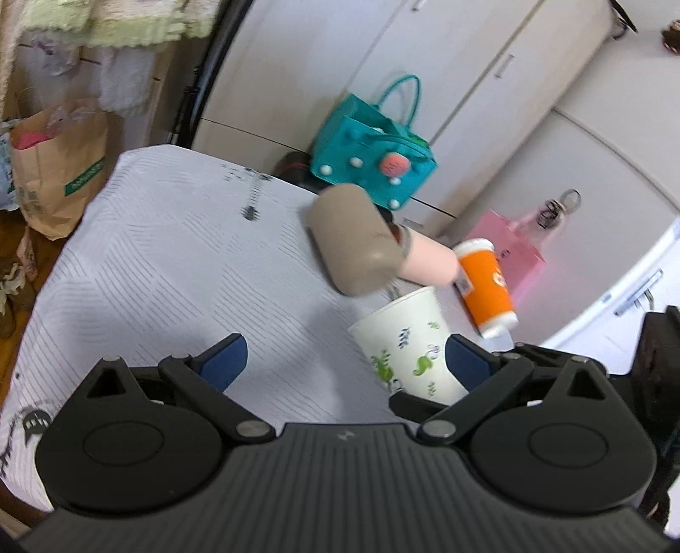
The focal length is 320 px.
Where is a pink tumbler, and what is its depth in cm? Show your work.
Position in the image: (430, 263)
Opposite edges: (414, 282), (429, 238)
Size in pixels = sqrt((429 - 414)^2 + (282 - 238)^2) = 46 px
Real size: about 5.8 cm
Depth = focal length * real size / size in pixels = 320 * 5.8 / 46 = 40.3 cm
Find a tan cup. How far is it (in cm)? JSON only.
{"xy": [362, 256], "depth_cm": 28.6}
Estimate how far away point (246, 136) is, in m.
0.833
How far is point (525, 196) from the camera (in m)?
0.995
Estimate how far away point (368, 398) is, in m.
0.255
